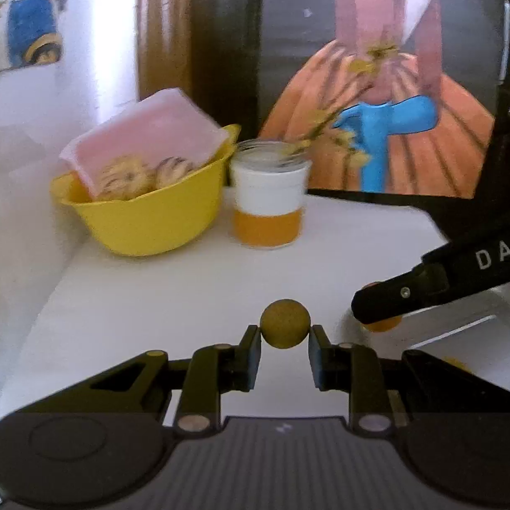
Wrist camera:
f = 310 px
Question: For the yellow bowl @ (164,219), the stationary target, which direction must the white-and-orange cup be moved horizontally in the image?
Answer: left

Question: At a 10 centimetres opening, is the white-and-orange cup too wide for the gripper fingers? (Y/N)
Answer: N

